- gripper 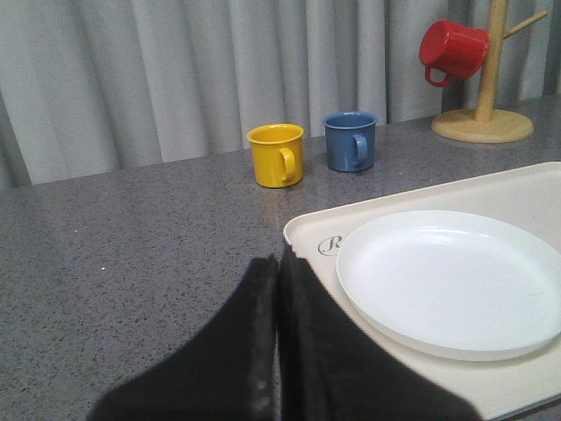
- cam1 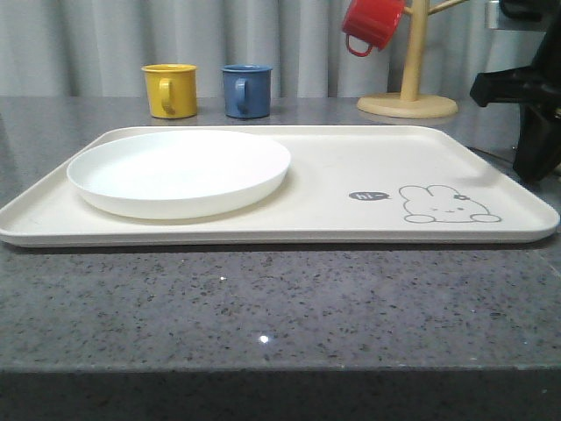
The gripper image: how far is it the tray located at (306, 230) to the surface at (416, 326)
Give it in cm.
approx. 17.3 centimeters
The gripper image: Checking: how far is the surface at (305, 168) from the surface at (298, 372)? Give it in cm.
approx. 56.4 centimeters
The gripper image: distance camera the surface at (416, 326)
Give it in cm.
approx. 32.7 centimeters
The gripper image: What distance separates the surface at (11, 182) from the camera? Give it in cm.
approx. 67.0 centimeters
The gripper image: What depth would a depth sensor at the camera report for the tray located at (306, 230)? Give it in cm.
approx. 47.2 centimeters
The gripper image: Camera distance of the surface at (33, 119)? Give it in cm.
approx. 62.7 centimeters
